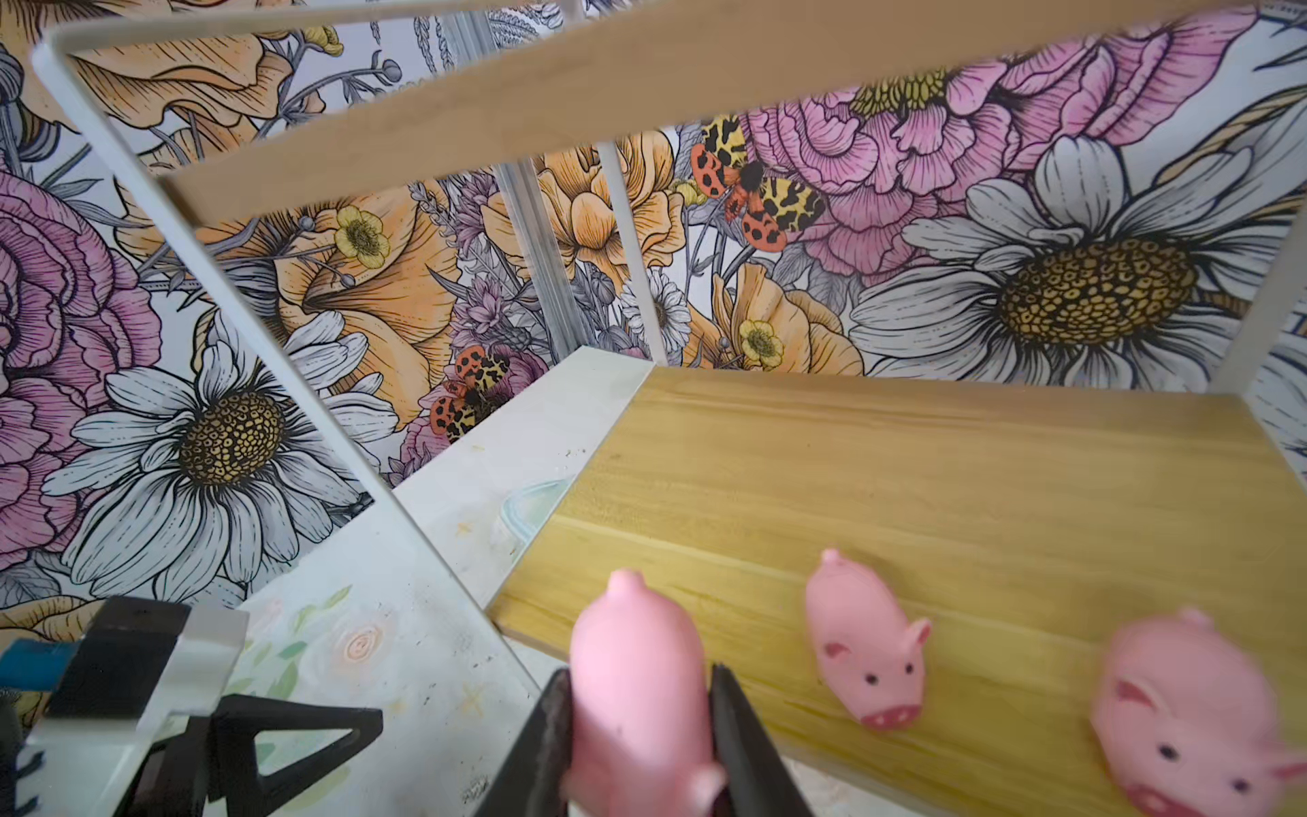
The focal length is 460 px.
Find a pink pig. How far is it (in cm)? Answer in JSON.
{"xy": [637, 658], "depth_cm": 8.3}
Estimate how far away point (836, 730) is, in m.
0.145
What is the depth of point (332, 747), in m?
0.265
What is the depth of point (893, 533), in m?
0.191
